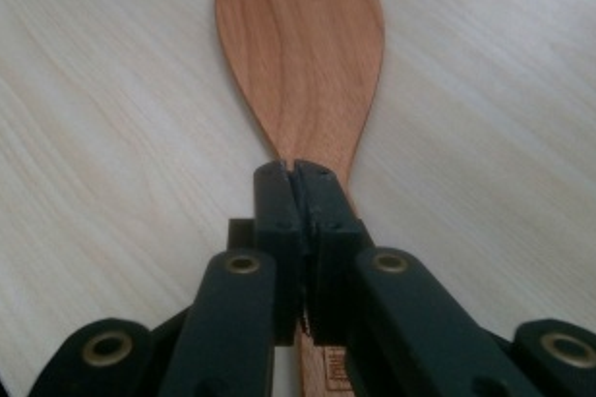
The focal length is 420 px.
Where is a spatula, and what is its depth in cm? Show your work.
Pixel: (298, 10)
Edges: (233, 72), (378, 72)
Size in the image = 378 - 233 = 145 px
Physical size ≈ 6.3 cm
Distance from the camera = focal length * physical size / size in the image = 420 * 6.3 / 145 = 18.2 cm
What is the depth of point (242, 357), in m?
0.05
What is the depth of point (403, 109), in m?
0.18
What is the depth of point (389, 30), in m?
0.21
